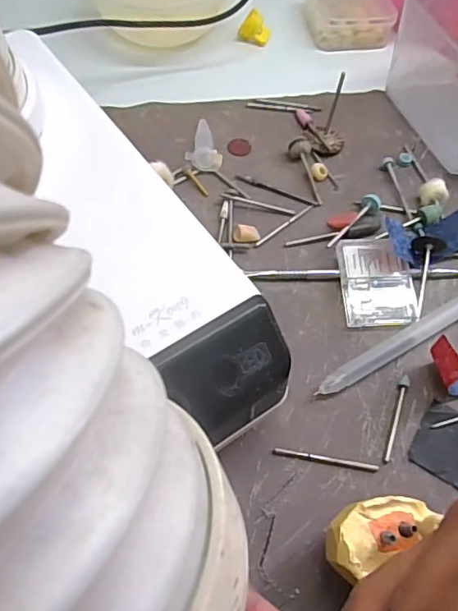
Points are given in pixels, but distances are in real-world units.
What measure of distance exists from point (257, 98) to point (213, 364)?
22.8cm

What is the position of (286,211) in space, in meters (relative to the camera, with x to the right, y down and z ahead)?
(0.032, -0.051, 0.292)

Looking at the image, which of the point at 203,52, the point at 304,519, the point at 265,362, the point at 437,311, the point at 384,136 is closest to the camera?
the point at 265,362

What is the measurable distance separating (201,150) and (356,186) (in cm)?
9.0

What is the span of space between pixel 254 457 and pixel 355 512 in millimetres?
50

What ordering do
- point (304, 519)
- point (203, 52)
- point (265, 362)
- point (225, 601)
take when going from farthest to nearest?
point (203, 52) → point (304, 519) → point (265, 362) → point (225, 601)

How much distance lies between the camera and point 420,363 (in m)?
0.247

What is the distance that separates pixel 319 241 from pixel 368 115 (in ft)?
0.364

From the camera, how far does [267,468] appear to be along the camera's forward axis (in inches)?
8.50

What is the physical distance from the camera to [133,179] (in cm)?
20.6

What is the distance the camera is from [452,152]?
0.997 ft

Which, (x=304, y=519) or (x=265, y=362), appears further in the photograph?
(x=304, y=519)

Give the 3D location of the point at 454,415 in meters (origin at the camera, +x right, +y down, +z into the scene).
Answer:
(0.101, 0.049, 0.233)

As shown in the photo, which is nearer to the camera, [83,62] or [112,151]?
[112,151]

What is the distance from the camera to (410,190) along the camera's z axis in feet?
1.008

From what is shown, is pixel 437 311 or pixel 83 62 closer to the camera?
pixel 437 311

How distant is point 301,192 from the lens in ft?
0.980

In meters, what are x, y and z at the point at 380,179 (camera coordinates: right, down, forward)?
(0.087, -0.072, 0.308)

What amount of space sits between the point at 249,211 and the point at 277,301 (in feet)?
0.192

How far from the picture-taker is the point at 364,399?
23.6 cm

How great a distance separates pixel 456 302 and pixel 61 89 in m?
0.208

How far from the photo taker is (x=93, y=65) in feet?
1.117

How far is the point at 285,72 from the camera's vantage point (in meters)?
0.360
